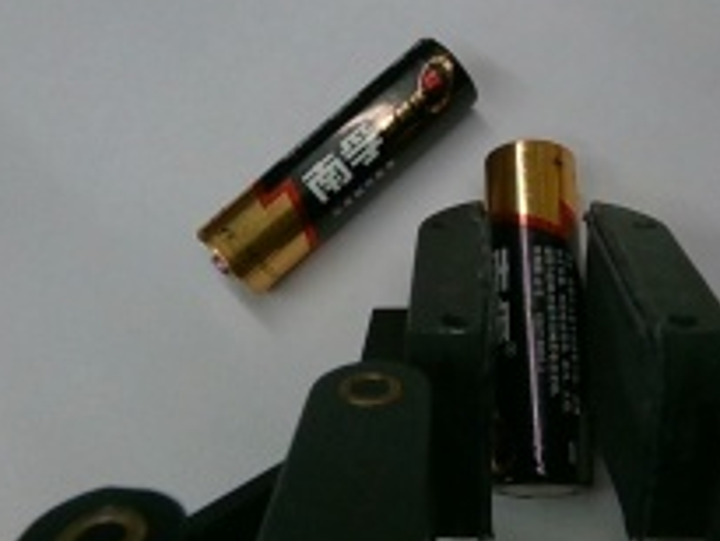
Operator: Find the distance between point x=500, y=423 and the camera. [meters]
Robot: ~0.083 m.
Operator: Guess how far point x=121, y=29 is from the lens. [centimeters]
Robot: ~16.4 cm.
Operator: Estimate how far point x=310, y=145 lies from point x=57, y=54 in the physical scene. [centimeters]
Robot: ~7.4 cm.
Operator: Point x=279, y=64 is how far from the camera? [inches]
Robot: ~5.8 in.
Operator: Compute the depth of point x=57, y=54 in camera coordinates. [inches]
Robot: ~6.6 in.
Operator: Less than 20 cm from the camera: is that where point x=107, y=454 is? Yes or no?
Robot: Yes.
